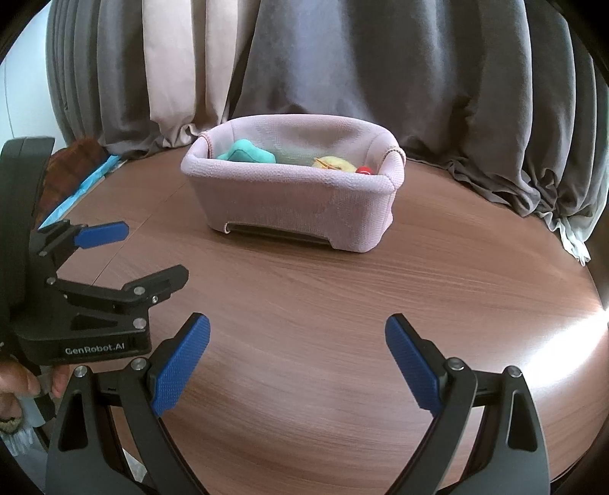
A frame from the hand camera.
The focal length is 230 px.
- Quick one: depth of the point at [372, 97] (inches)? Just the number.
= 16
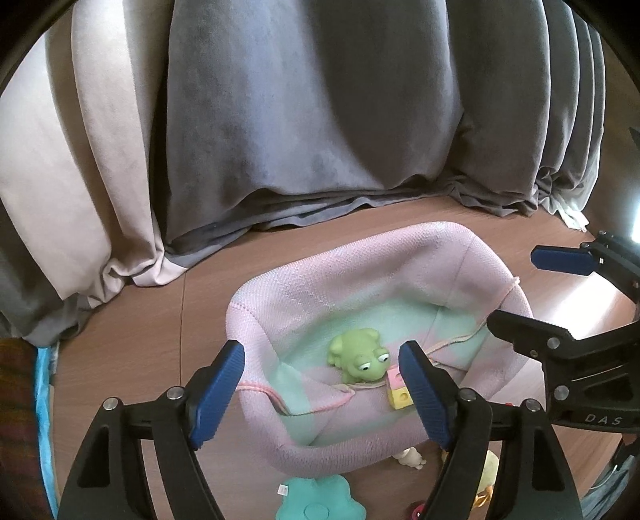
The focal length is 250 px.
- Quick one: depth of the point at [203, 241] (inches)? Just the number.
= 14
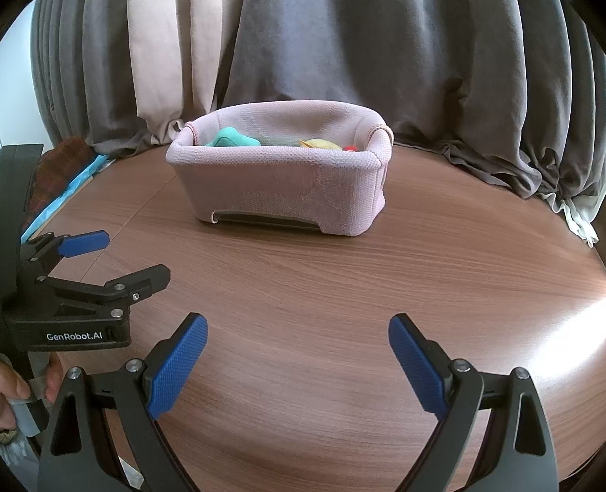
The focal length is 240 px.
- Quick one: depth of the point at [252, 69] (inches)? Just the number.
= 15
